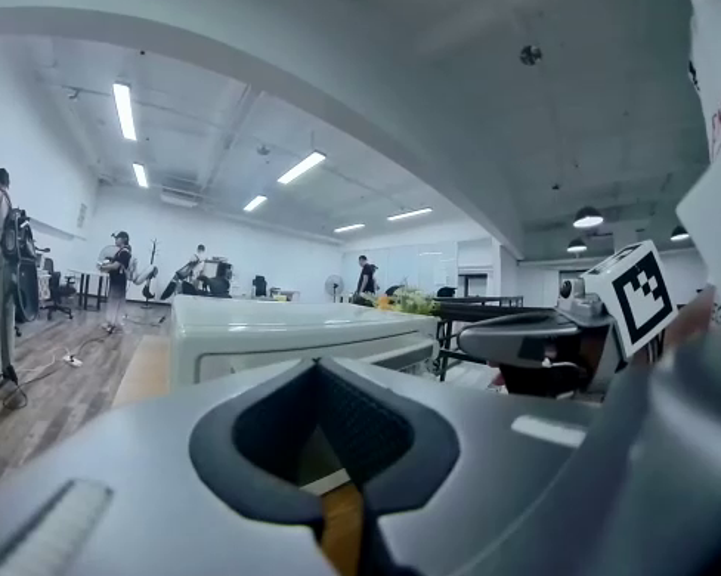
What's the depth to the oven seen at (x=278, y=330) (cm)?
20.7 centimetres
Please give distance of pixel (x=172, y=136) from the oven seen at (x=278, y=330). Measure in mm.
4541 millimetres
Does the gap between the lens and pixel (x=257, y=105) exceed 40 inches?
Yes
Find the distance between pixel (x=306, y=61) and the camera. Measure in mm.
850 millimetres
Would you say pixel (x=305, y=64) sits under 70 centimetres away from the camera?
No
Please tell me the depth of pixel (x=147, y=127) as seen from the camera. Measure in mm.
1974 millimetres
